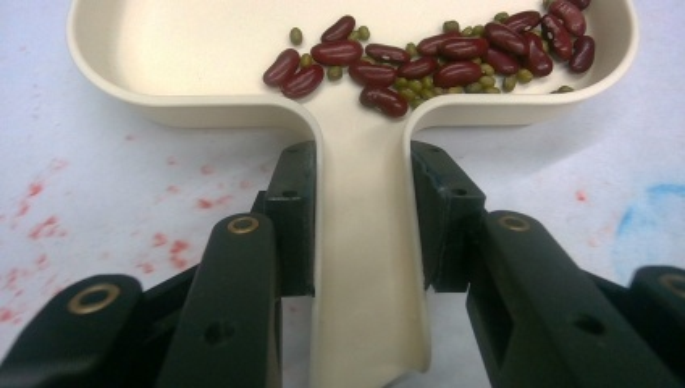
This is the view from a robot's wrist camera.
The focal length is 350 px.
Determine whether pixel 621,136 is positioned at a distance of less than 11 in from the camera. Yes.
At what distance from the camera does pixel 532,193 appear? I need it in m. Approximately 0.115 m.
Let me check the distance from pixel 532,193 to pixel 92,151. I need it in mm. Approximately 149 mm.
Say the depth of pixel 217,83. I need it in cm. Approximately 11.4 cm.
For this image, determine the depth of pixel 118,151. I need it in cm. Approximately 11.9 cm.
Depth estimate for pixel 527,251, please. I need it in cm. Approximately 6.0 cm.
